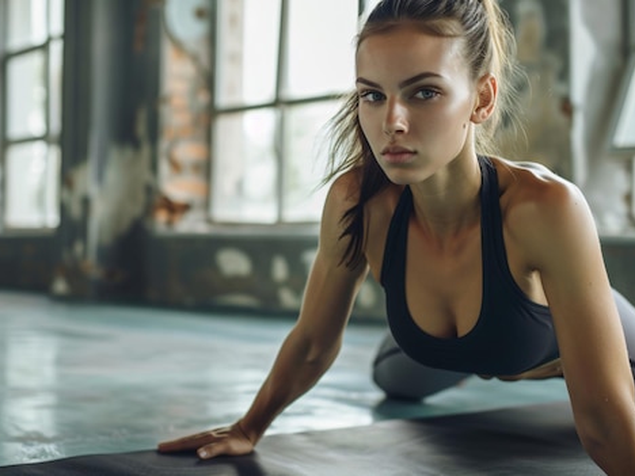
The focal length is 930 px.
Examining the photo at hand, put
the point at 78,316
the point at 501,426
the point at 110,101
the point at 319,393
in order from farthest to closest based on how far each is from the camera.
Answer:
the point at 110,101
the point at 78,316
the point at 319,393
the point at 501,426

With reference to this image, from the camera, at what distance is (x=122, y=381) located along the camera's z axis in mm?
3015

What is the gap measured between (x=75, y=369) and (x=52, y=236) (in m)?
4.43

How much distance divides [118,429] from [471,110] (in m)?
1.22

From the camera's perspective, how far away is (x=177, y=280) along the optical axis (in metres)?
6.12

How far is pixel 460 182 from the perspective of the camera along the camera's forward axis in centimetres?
167

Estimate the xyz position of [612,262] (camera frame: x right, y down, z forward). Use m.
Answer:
(1.21, 0.10, 3.78)

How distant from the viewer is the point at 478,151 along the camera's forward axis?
186 centimetres

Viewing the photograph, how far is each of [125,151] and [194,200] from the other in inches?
27.6

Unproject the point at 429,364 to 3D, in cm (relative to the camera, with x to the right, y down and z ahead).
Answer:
(24, 27, 194)

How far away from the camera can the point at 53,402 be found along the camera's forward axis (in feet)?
8.56

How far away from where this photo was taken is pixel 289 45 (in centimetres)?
553

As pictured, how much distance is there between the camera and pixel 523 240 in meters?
1.59

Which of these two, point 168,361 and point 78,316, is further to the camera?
point 78,316

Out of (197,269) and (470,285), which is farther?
(197,269)

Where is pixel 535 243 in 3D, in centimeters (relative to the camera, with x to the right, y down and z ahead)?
(37, 1, 155)

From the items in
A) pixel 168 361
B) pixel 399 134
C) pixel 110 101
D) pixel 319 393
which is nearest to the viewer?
pixel 399 134

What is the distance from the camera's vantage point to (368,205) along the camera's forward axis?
1.85 metres

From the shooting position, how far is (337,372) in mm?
3262

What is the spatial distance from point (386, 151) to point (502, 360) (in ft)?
1.87

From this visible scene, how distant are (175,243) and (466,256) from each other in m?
4.52

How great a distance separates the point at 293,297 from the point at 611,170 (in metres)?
2.00

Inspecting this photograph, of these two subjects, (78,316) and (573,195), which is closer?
(573,195)
